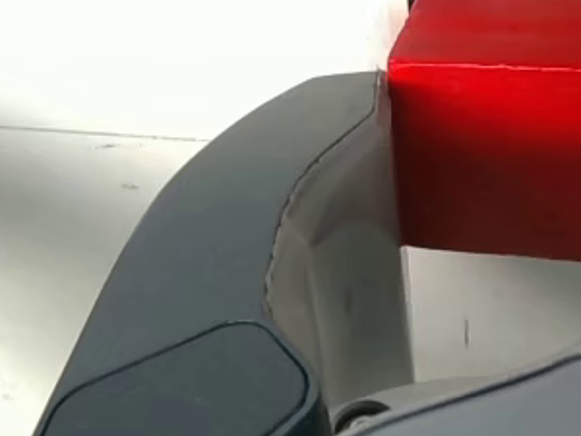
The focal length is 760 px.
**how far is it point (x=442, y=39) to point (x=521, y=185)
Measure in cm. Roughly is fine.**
I'd say 3 cm.

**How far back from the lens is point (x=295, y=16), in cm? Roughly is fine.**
Around 20 cm.

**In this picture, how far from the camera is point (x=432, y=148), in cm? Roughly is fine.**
Point (x=432, y=148) sits about 12 cm away.

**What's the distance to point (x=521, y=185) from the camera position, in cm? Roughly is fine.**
The camera is 12 cm from point (x=521, y=185).

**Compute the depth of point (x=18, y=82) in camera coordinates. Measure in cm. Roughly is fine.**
25 cm or so.

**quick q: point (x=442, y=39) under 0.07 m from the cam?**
no

